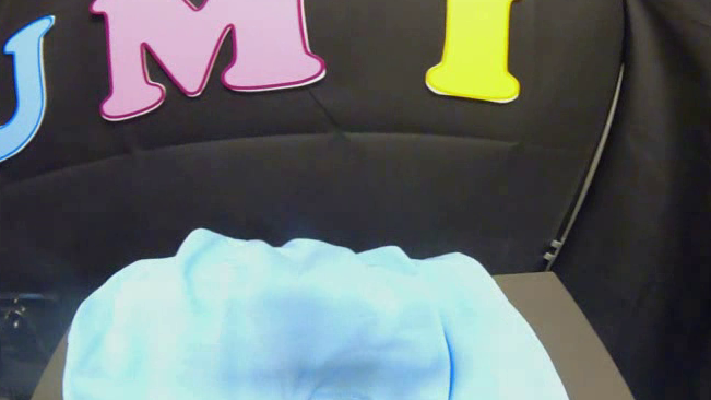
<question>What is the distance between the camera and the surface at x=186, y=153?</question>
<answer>507 millimeters</answer>
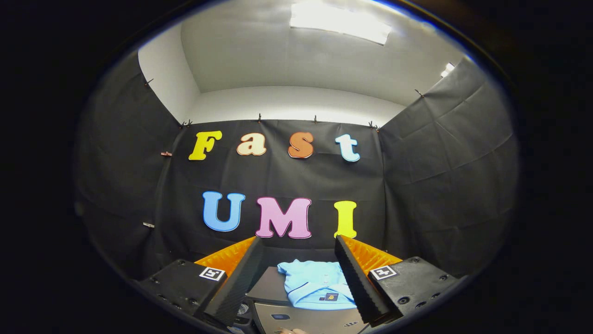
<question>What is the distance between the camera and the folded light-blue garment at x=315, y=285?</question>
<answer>313 millimeters</answer>
